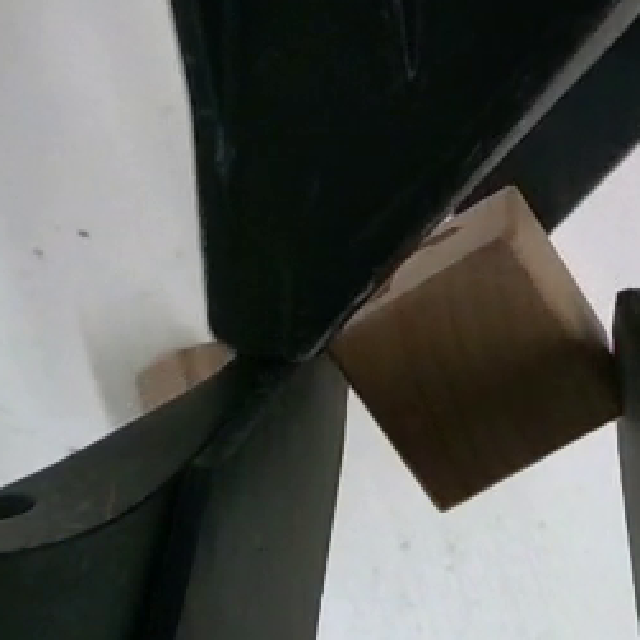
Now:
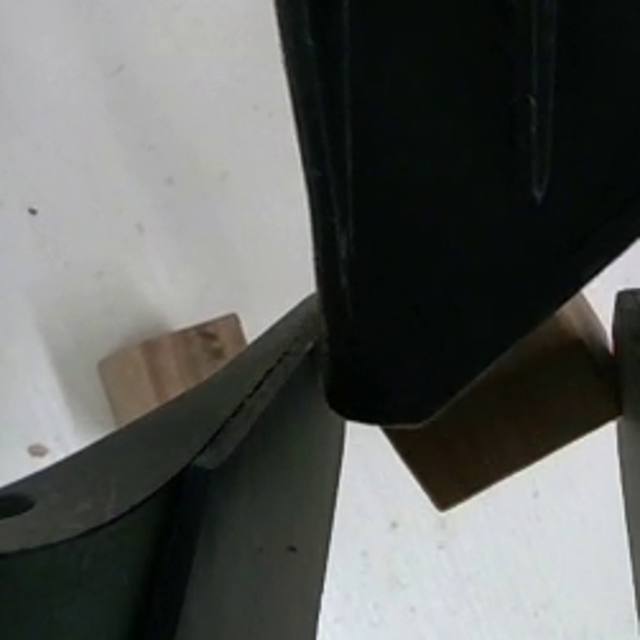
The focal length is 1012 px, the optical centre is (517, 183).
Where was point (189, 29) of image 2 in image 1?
hidden
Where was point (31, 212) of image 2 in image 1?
[82, 235]
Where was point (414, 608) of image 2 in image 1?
[422, 626]
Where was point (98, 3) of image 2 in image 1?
[151, 49]
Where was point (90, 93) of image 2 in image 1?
[140, 129]
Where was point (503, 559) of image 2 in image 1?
[509, 585]
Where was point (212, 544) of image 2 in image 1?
on the gripper
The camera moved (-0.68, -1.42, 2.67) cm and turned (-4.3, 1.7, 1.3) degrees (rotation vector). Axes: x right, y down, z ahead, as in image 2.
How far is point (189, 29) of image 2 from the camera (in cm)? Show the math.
Same point in image 1: hidden, so can't triangulate
Depth by eye ≈ 37.6 cm
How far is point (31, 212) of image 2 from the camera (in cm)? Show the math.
Same point in image 1: (82, 235)
Lens distortion: small
Corrected for the turn = (82, 235) rotated by (4.3, -1.7, -1.3) degrees = (47, 170)
Disparity in y = 170 − 212 = -42 px
Pixels from centre = 170 − 183 = -13 px
Depth = (focal length × move down − pixels from centre × move ahead) ÷ disparity = (1012 × (-1.42) − (-13) × 2.67) ÷ (-42) = (-1437.04 − (-34.71)) ÷ (-42) = -1402.33 ÷ (-42) = 33.4 cm
